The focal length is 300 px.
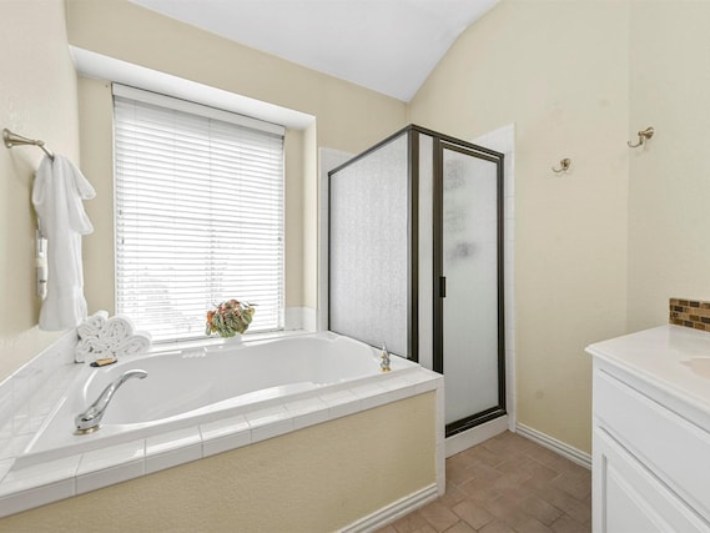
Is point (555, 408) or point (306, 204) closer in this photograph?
point (555, 408)

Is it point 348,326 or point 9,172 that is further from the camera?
point 348,326

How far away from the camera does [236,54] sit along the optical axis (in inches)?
83.2

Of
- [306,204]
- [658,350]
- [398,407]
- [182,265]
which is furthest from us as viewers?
[306,204]

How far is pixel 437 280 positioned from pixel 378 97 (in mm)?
1909

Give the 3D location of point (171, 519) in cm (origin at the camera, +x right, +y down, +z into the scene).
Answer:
(-59, 81, 96)

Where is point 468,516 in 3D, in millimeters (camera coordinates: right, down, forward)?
(525, 1161, 1432)

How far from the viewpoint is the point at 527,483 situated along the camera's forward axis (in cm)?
165

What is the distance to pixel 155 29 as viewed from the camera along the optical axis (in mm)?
1858

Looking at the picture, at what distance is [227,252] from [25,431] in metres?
1.60

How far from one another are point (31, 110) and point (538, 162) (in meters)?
2.62

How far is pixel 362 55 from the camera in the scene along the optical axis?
2.42 meters

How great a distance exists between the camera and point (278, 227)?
2677 millimetres

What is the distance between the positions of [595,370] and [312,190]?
217 cm

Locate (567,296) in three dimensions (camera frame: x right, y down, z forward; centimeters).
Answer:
(127, 18, 186)

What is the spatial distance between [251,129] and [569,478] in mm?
3177

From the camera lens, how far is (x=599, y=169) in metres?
1.72

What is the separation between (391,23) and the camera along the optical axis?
2.24 m

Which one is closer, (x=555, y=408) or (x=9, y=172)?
(x=9, y=172)

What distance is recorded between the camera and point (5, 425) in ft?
3.16

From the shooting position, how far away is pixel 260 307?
8.51 ft

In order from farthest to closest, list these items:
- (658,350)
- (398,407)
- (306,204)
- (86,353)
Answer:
(306,204)
(86,353)
(398,407)
(658,350)

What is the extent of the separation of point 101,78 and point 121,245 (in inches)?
43.1
